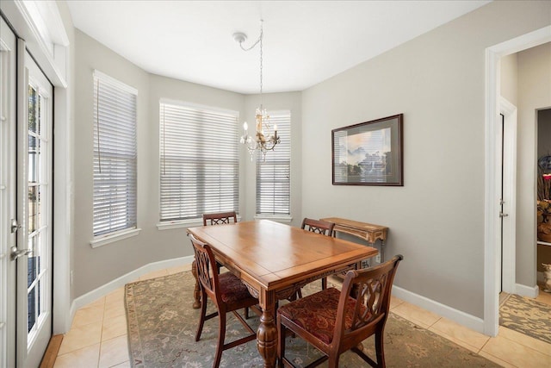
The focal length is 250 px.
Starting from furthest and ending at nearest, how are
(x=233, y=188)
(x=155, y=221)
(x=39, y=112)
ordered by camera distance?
(x=233, y=188) → (x=155, y=221) → (x=39, y=112)

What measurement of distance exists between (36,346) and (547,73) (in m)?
5.20

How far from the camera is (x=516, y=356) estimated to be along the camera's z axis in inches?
73.2

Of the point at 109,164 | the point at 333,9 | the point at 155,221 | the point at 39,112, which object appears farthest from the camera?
the point at 155,221

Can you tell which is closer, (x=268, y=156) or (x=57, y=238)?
(x=57, y=238)

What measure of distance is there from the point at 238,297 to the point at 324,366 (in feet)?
2.56

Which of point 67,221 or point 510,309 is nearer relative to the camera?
point 67,221

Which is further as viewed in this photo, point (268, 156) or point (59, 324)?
point (268, 156)

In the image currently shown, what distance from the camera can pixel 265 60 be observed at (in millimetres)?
3121

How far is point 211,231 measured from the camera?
2.53 metres

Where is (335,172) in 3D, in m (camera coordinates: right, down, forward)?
(0.86, -0.16, 3.53)

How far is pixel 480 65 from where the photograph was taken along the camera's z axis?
214 cm

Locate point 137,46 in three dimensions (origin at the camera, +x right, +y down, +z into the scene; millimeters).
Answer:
(-1586, -1571, 2820)

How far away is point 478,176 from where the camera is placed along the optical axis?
2.17 metres

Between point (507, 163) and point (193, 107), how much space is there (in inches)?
165

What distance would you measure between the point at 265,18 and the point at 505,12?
2.00m

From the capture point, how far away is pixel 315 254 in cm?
179

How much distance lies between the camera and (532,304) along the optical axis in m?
2.60

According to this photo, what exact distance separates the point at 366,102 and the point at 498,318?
252 centimetres

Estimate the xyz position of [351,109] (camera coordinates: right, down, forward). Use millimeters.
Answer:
(1024, -995, 3303)

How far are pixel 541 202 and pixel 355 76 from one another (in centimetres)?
274

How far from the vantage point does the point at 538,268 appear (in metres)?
3.10

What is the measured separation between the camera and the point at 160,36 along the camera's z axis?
2613 mm
